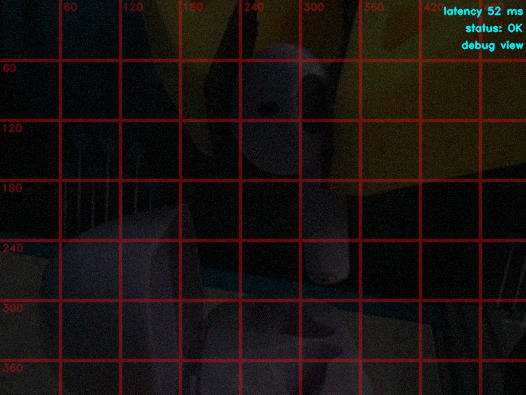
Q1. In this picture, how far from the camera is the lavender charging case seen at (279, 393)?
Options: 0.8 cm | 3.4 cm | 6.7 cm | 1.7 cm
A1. 6.7 cm

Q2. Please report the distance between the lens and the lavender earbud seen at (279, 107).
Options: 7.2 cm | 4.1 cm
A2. 7.2 cm

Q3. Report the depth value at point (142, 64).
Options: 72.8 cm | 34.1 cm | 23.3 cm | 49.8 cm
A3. 72.8 cm

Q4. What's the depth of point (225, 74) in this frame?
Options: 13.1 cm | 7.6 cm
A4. 7.6 cm

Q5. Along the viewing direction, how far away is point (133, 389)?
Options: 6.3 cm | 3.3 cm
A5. 6.3 cm

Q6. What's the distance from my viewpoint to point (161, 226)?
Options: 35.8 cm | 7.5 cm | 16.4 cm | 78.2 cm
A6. 7.5 cm

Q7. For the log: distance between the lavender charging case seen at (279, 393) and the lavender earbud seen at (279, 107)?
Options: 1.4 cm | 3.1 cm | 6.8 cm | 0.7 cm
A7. 3.1 cm

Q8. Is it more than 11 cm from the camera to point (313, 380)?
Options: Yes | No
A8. No

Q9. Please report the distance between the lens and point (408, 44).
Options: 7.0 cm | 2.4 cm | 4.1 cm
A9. 7.0 cm

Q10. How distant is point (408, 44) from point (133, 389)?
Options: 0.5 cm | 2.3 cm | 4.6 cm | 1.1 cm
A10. 4.6 cm

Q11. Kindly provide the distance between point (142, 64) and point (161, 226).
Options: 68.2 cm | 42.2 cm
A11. 68.2 cm

